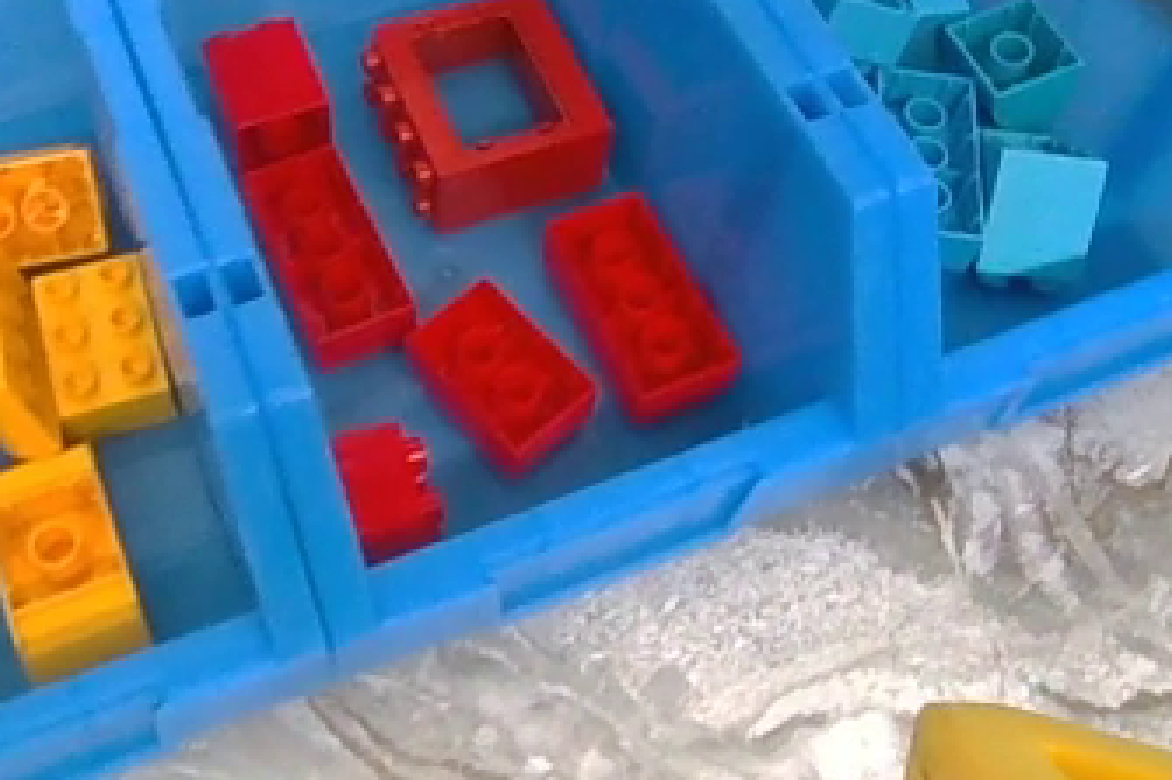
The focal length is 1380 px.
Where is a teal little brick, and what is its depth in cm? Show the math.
Position in the image: (1023, 68)
Endpoints: (988, 13), (1054, 124)
Size in pixels = sqrt((1054 - 988)^2 + (124 - 13)^2) = 129 px
Physical size ≈ 4.2 cm
Distance = focal length * physical size / size in pixels = 1380 * 4.2 / 129 = 44.9 cm
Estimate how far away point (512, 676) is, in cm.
36.5
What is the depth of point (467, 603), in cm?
32.2
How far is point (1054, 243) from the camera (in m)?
0.412
